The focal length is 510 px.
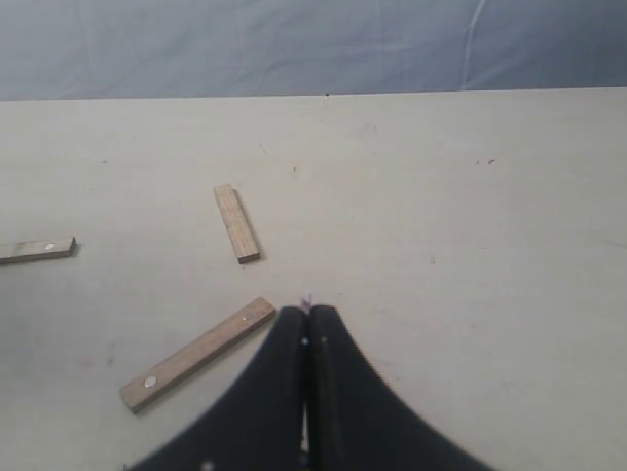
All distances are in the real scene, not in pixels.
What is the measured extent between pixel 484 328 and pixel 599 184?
22.2 cm

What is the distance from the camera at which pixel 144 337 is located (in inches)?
13.99

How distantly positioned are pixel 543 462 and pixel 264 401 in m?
0.254

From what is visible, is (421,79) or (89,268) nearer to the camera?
(89,268)

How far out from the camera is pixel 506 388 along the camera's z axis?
0.311 meters

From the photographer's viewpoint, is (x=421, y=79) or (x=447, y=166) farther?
(x=421, y=79)

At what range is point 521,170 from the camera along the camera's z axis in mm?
494

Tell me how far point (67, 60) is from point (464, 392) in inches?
31.88

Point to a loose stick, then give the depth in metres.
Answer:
[197,355], 0.334 metres

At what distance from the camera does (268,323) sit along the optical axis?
0.359 meters

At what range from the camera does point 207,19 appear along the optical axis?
77.4 centimetres

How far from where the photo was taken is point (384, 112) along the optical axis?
2.004 ft

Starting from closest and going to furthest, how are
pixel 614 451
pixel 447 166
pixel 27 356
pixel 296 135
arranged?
1. pixel 614 451
2. pixel 27 356
3. pixel 447 166
4. pixel 296 135

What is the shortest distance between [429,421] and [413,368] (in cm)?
3.6

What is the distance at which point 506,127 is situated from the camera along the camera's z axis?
0.564 meters

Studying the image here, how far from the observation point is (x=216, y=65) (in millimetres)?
811

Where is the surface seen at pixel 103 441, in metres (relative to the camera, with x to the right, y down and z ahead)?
(-0.120, 0.117, 0.298)

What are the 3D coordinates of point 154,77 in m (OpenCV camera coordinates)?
(-0.263, -0.262, 0.831)
